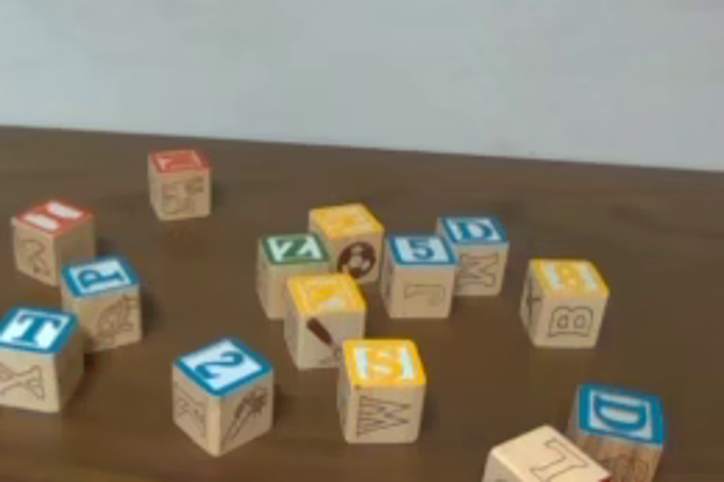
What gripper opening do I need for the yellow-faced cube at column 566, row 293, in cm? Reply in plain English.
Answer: The estimated width of the yellow-faced cube at column 566, row 293 is 3.7 cm.
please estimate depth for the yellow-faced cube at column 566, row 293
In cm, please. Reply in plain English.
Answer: From the look of it, the yellow-faced cube at column 566, row 293 is 40.5 cm from the camera.
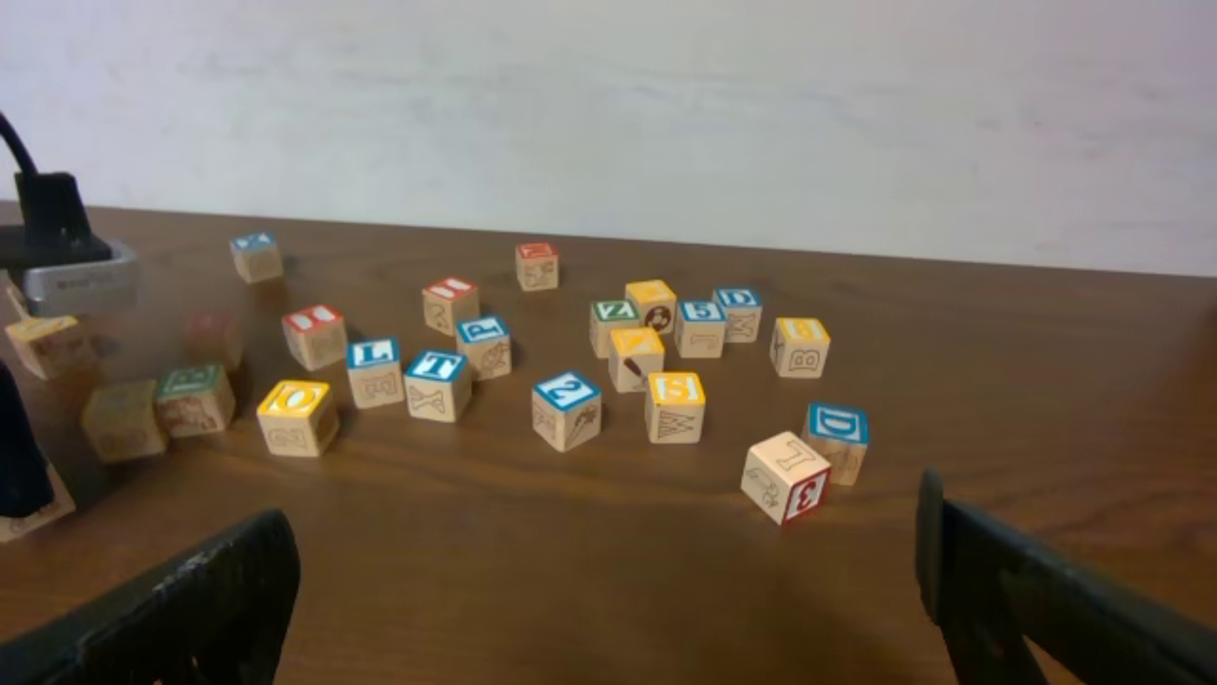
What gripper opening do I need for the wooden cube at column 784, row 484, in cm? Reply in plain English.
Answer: The estimated width of the wooden cube at column 784, row 484 is 4.5 cm.
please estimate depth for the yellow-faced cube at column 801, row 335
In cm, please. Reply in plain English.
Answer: From the look of it, the yellow-faced cube at column 801, row 335 is 40.7 cm from the camera.
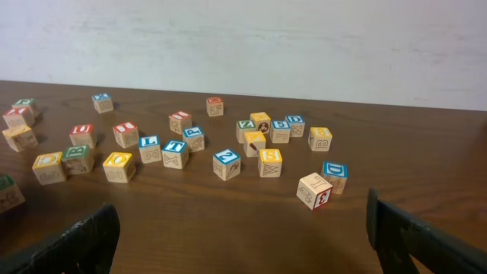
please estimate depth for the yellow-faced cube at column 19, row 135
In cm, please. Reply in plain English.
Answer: From the look of it, the yellow-faced cube at column 19, row 135 is 38.2 cm from the camera.
